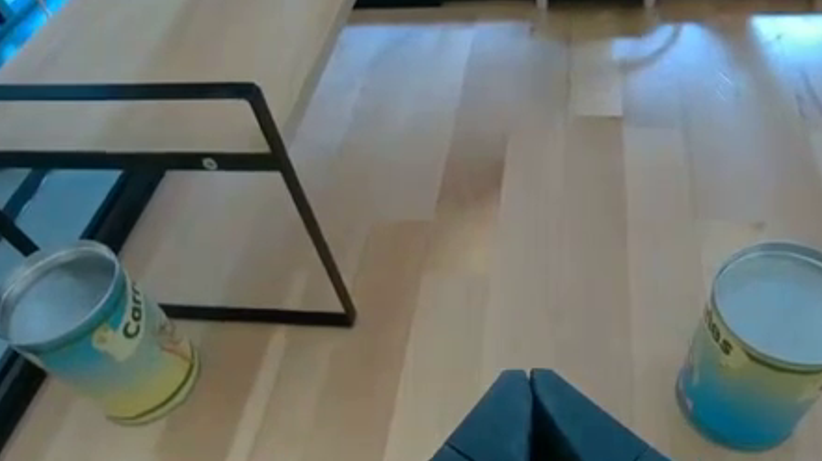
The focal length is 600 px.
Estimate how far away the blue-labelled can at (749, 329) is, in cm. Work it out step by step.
True size ≈ 6.1 cm
Edges: (711, 298), (821, 389)
Apparent size = √((821 − 711)² + (389 − 298)²) = 143 px
Distance from the camera = focal length × true size / apparent size = 600 × 6.1 / 143 = 25.6 cm
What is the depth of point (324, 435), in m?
0.355
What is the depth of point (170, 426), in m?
0.368
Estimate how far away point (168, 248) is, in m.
0.458
